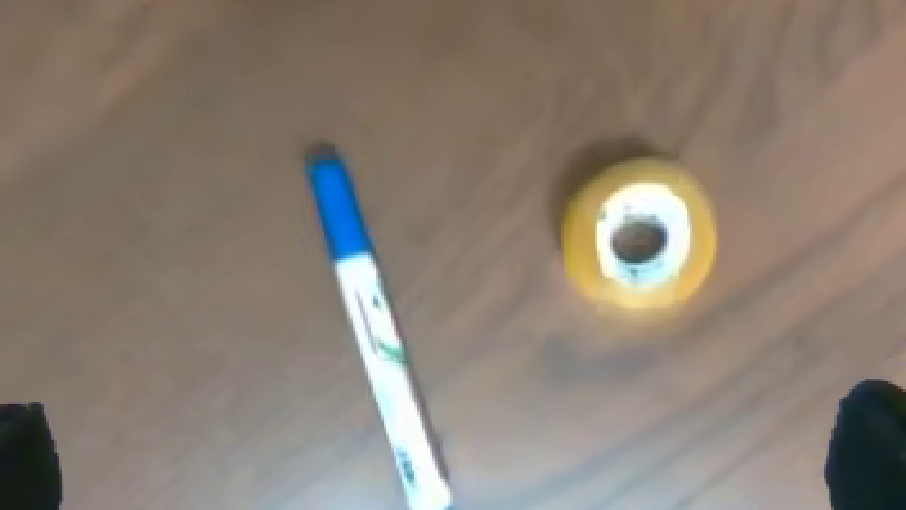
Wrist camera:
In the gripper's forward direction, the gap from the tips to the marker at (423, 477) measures 16.0 cm.
